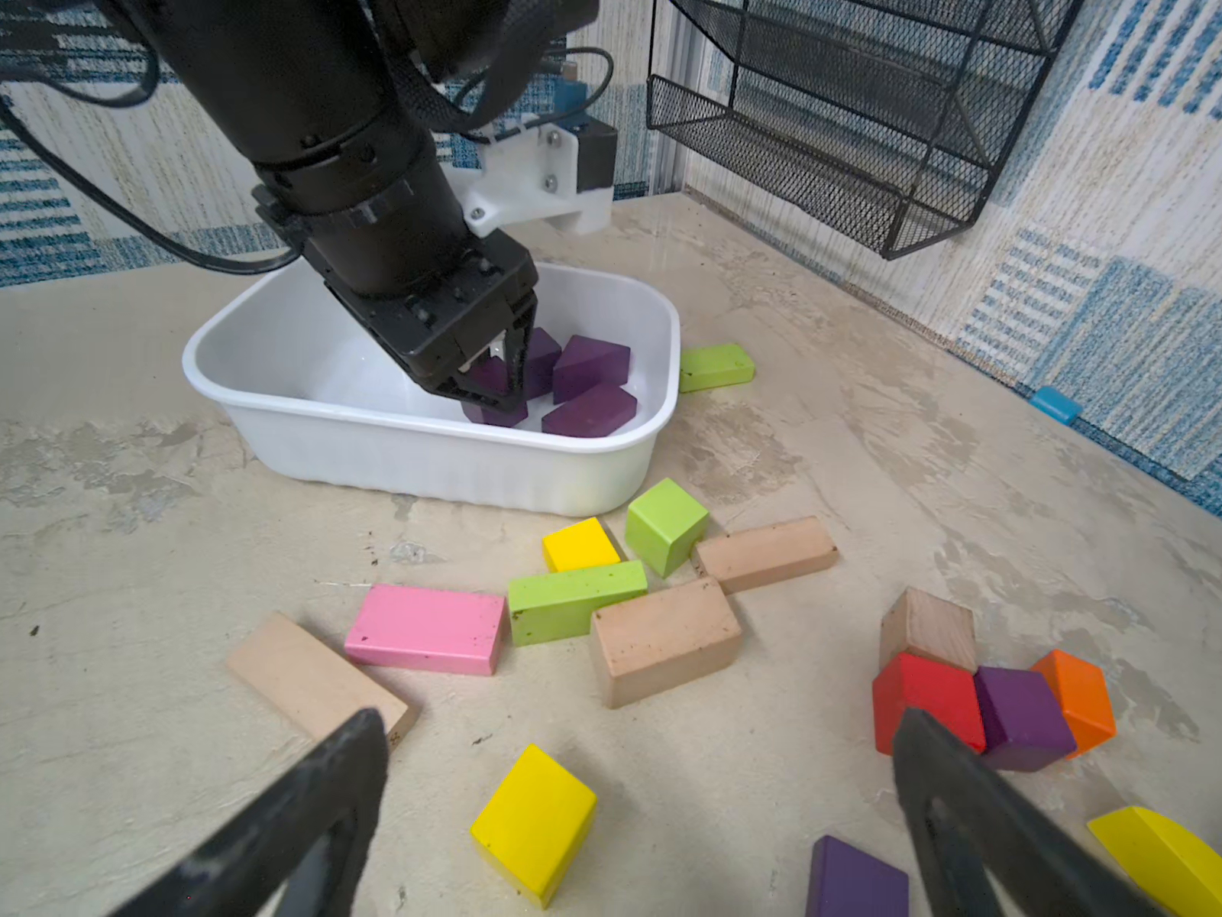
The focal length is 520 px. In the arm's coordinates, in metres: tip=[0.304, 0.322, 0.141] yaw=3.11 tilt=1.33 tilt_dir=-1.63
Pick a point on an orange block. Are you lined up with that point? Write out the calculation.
Orange block: pixel (1080, 694)
Spot straight below the gripper: (601, 912)
Offset right in the picture ≈ 0.197 m
Offset up in the picture ≈ 0.067 m
Picture right, in the arm's axes = (cos(yaw), sin(yaw)) = (cos(3.11), sin(3.11)) = (-1.000, 0.032)
Picture up, in the arm's axes = (-sin(yaw), cos(yaw)) = (-0.032, -1.000)
Move = offset right * picture right + offset up * picture up = 0.197 * (-1.000, 0.032) + 0.067 * (-0.032, -1.000) = (-0.199, -0.061) m
Target = tip + move = (0.304, 0.322) + (-0.199, -0.061) = (0.105, 0.261) m
Distance to move = sqrt((-0.199)^2 + (-0.061)^2) = 0.208 m
Lined up (within 0.02 m)? 0.208 >= 0.02, so no
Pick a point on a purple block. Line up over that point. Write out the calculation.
Purple block: pixel (853, 879)
Spot straight below the gripper: (601, 912)
Offset right in the picture ≈ 0.086 m
Offset up in the picture ≈ 0.008 m
Picture right, in the arm's axes = (cos(yaw), sin(yaw)) = (cos(3.11), sin(3.11)) = (-1.000, 0.032)
Picture up, in the arm's axes = (-sin(yaw), cos(yaw)) = (-0.032, -1.000)
Move = offset right * picture right + offset up * picture up = 0.086 * (-1.000, 0.032) + 0.008 * (-0.032, -1.000) = (-0.086, -0.005) m
Target = tip + move = (0.304, 0.322) + (-0.086, -0.005) = (0.218, 0.317) m
Distance to move = sqrt((-0.086)^2 + (-0.005)^2) = 0.086 m
Lined up before moving (within 0.02 m)? 0.086 >= 0.02, so no
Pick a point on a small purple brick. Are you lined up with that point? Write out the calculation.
Small purple brick: pixel (1019, 718)
Spot straight below the gripper: (601, 912)
Offset right in the picture ≈ 0.163 m
Offset up in the picture ≈ 0.056 m
Picture right, in the arm's axes = (cos(yaw), sin(yaw)) = (cos(3.11), sin(3.11)) = (-1.000, 0.032)
Picture up, in the arm's axes = (-sin(yaw), cos(yaw)) = (-0.032, -1.000)
Move = offset right * picture right + offset up * picture up = 0.163 * (-1.000, 0.032) + 0.056 * (-0.032, -1.000) = (-0.165, -0.051) m
Target = tip + move = (0.304, 0.322) + (-0.165, -0.051) = (0.139, 0.271) m
Distance to move = sqrt((-0.165)^2 + (-0.051)^2) = 0.173 m
Lined up (within 0.02 m)? 0.173 >= 0.02, so no
